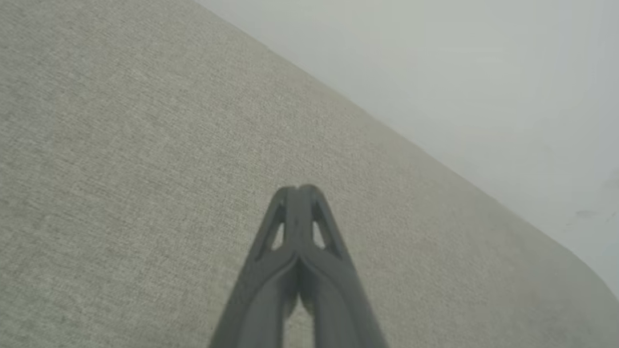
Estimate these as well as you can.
Depth of the spot at [584, 38] from the viewer?
~22.7 inches

Given 58 inches, is the spot at [523, 205] nearer the camera than that? Yes or no?
yes

Which is further off, the spot at [273, 16] or the spot at [430, 133]?
the spot at [430, 133]

How much is the distance from the spot at [430, 133] to the spot at [584, 38]?
~10.6 inches

